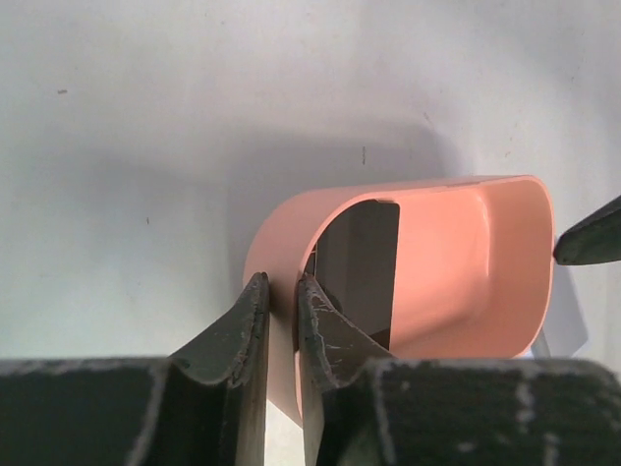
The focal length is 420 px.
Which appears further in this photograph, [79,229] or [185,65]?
[185,65]

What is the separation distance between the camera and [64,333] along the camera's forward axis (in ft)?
0.481

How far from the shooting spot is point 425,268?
23.3cm

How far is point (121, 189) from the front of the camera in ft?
0.528

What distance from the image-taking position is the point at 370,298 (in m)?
0.205

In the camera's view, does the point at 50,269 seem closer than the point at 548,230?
Yes

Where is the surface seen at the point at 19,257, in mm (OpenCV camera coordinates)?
(-100, 8, 139)

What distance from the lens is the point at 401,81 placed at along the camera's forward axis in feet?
0.869

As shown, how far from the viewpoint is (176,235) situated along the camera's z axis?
0.570 ft

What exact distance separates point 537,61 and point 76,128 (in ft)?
1.249

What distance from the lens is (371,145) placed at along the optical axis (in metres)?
0.247

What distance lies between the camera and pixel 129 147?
163 millimetres

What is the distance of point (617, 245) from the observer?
5.84 inches

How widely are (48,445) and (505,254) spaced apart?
258 millimetres

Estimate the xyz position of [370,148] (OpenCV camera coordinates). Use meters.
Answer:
(0.034, -0.048, 0.246)

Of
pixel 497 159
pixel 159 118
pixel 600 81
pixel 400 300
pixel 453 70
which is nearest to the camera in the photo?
pixel 159 118

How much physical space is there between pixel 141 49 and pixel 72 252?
0.086 meters

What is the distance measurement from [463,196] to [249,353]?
192mm

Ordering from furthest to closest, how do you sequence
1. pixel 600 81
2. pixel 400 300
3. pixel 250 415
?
pixel 600 81 → pixel 400 300 → pixel 250 415

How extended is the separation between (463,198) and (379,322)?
8.8 cm

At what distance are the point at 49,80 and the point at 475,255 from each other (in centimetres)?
22.9

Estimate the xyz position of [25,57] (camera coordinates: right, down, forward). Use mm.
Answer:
(-101, -62, 143)
